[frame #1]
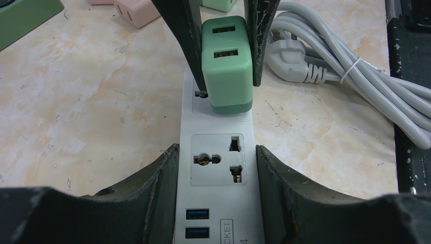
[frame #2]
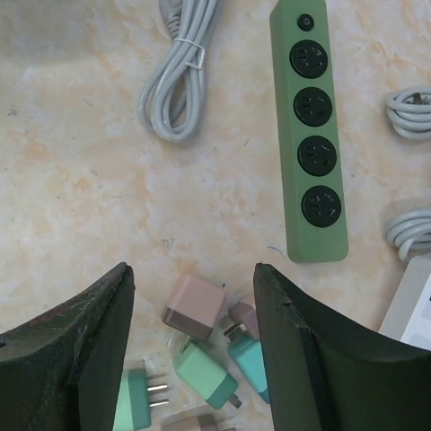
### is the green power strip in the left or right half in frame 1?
left

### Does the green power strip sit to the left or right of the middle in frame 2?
right

